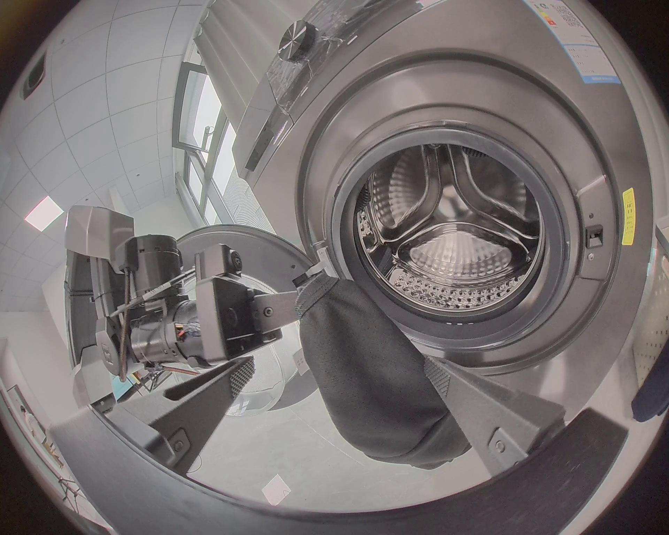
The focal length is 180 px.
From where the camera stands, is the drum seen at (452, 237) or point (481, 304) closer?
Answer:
point (481, 304)
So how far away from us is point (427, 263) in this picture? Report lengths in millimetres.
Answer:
520
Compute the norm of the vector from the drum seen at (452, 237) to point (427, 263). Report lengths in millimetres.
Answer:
115
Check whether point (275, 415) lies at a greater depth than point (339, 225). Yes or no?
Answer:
yes
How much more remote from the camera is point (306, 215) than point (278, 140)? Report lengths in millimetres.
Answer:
75
